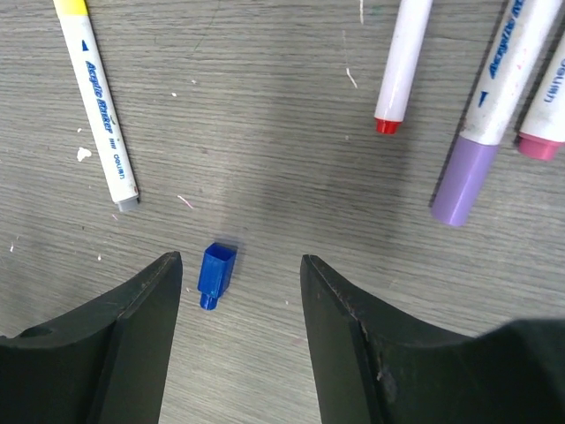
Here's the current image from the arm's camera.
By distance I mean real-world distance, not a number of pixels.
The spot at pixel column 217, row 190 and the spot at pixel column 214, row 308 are seven centimetres apart.
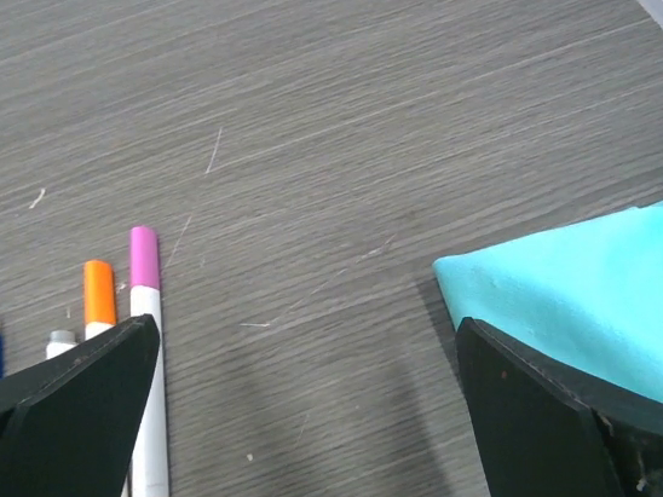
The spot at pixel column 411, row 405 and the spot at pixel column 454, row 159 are twelve centimetres apart.
